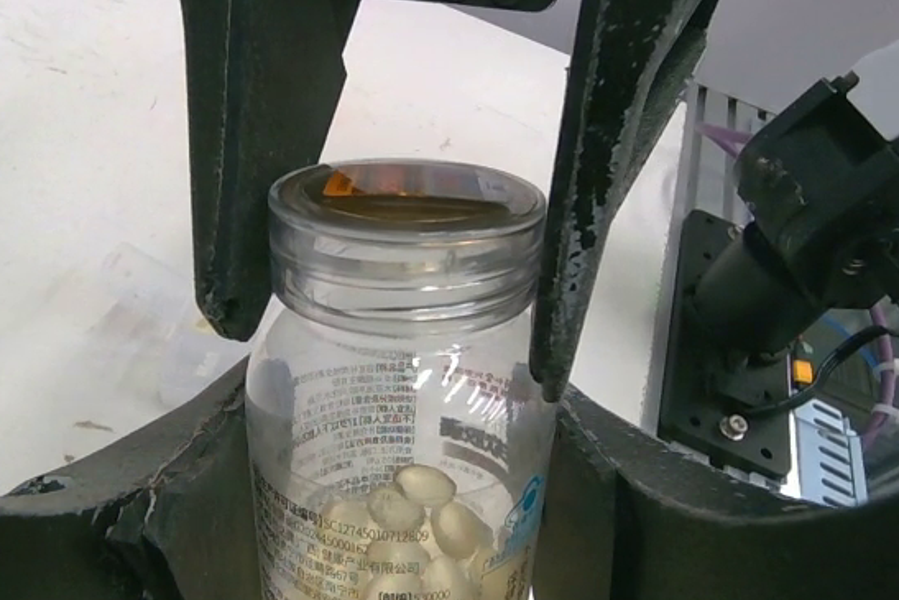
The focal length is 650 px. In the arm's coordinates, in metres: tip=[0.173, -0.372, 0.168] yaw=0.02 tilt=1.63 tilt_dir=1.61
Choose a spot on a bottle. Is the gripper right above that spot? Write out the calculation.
Bottle: pixel (401, 418)
Going straight down, the gripper lands at: (323, 584)
Error right in the image ≈ -0.009 m, after correcting for the viewing angle (in raw pixels, the point is right of the landing spot)
Error up in the image ≈ -0.042 m, after correcting for the viewing angle (in raw pixels, the point is above the landing spot)
Image right, in the arm's axes = (cos(yaw), sin(yaw)) = (cos(0.02), sin(0.02)) = (1.000, 0.020)
Image up, in the arm's axes = (-sin(yaw), cos(yaw)) = (-0.020, 1.000)
Move = error right × image right + error up × image up = -0.009 × (1.000, 0.020) + (-0.042) × (-0.020, 1.000) = (-0.008, -0.042) m
Target = tip + move = (0.173, -0.372) + (-0.008, -0.042) = (0.165, -0.414) m
Distance to move = √((-0.008)² + (-0.042)²) = 0.043 m
Lined up (within 0.02 m)? 0.043 ≥ 0.02, so no
